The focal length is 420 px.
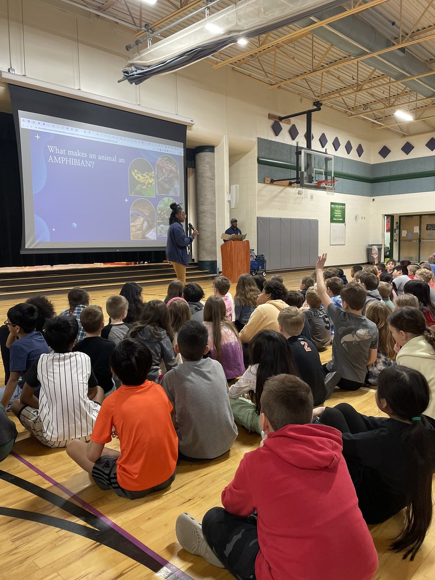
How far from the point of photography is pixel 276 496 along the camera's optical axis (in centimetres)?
109

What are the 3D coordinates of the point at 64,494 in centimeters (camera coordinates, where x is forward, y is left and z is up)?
(192, 70, -93)

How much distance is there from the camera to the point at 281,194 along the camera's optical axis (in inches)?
489

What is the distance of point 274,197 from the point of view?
1220cm

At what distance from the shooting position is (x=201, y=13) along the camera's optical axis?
313 inches

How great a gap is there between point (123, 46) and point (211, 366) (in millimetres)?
8495

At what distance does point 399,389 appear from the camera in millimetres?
1396

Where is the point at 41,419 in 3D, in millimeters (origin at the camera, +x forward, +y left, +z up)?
(2261, 948, -695)

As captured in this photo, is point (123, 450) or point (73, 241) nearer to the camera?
point (123, 450)

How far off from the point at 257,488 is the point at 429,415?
1.19 metres

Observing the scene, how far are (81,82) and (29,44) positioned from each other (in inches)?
40.2

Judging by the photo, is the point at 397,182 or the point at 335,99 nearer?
the point at 335,99

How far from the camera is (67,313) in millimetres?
3199

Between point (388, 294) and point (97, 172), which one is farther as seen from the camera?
point (97, 172)

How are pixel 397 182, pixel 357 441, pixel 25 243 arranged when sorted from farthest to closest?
1. pixel 397 182
2. pixel 25 243
3. pixel 357 441

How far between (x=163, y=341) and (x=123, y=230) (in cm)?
622

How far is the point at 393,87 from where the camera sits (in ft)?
40.7

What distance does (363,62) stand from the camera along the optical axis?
937 centimetres

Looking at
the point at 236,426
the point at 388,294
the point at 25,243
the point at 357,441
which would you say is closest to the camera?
the point at 357,441

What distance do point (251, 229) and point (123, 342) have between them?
1010 centimetres

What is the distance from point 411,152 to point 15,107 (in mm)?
13581

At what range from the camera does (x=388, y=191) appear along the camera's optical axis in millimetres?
16054

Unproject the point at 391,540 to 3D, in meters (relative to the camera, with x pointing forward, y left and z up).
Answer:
(1.62, -0.67, -0.96)
